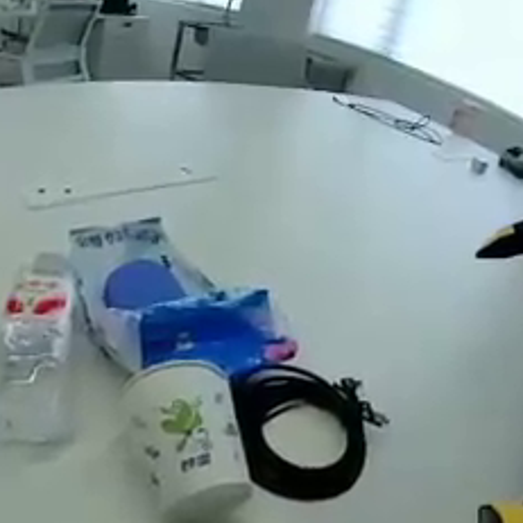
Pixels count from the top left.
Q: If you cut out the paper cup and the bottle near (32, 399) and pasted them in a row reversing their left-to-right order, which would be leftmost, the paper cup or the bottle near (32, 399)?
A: the paper cup
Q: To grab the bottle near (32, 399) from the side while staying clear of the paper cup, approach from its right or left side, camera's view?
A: left
